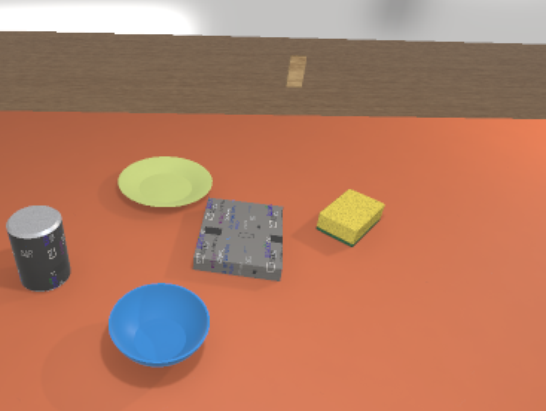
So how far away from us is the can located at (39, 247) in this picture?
57.0 cm or so.
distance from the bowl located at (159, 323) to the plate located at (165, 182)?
I get 36.0 cm.
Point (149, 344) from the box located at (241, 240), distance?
Around 23.4 cm, point to point.
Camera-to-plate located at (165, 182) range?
It's 89.0 cm away.
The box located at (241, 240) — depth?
Approximately 73.8 cm.
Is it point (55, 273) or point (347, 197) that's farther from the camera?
My answer is point (347, 197).
